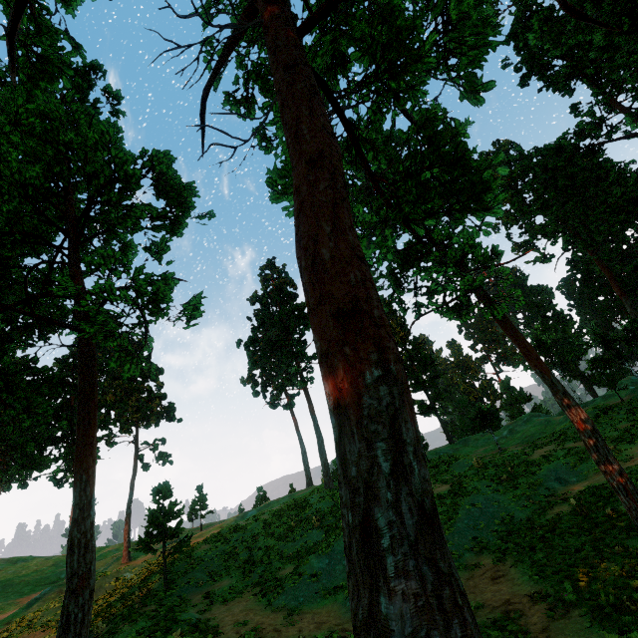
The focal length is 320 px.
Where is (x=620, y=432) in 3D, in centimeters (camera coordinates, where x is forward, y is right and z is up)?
(2234, 2112, -793)

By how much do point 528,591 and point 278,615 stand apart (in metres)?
10.5

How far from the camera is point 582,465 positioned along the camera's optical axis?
1898 centimetres

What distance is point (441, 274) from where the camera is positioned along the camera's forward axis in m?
6.60

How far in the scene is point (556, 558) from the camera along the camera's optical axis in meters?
11.9

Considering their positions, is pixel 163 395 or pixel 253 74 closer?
pixel 253 74

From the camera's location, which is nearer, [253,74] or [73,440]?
[253,74]

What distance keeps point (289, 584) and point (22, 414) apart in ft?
53.2

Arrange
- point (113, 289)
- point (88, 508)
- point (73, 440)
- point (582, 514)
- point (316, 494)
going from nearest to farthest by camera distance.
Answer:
point (113, 289), point (88, 508), point (582, 514), point (316, 494), point (73, 440)

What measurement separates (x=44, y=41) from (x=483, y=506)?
2686 cm

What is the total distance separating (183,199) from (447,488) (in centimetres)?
2433

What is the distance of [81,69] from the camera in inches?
574

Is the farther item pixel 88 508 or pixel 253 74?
pixel 88 508

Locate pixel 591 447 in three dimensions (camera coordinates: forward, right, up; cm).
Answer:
(1109, 948, -445)

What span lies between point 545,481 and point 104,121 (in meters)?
28.9

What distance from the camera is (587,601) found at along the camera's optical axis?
368 inches

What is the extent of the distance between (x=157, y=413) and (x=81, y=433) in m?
33.2

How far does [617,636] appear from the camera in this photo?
7.96 meters

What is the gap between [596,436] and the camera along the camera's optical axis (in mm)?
11078

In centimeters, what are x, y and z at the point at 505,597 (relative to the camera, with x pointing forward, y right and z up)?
(1127, 660, -984)

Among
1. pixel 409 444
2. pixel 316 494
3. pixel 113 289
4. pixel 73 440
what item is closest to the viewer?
pixel 409 444

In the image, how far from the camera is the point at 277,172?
491cm

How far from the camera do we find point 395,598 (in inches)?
45.6
